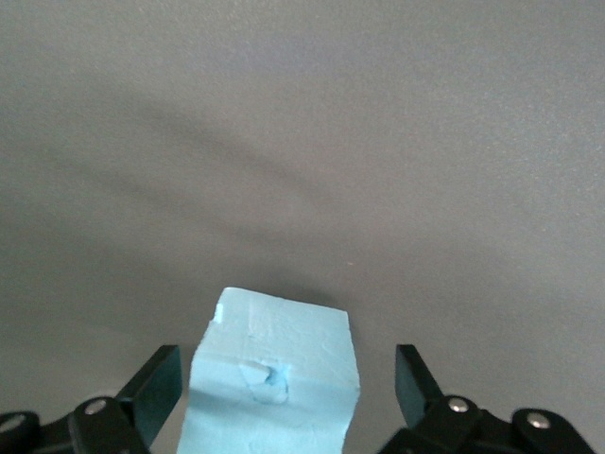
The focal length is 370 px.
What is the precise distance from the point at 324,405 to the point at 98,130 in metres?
0.144

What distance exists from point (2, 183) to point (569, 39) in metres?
0.249

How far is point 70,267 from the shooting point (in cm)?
17.2

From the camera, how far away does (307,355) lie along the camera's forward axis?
0.440ft

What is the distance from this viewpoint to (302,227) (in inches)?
6.58

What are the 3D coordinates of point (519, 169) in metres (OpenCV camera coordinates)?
(0.095, -0.026, 0.161)

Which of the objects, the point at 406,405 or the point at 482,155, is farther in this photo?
the point at 482,155

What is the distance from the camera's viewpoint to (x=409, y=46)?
0.148m

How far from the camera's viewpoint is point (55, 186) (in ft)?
0.532

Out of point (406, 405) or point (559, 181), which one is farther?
point (559, 181)

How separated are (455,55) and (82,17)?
5.93 inches

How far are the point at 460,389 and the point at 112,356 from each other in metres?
0.181

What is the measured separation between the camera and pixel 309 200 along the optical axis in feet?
0.537

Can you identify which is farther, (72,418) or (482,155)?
(482,155)

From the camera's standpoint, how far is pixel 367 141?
0.516 ft

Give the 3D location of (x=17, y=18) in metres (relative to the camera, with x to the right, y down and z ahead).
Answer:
(-0.114, -0.083, 0.144)

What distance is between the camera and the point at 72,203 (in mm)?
164

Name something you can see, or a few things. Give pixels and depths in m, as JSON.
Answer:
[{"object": "blue block", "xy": [273, 378], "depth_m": 0.125}]
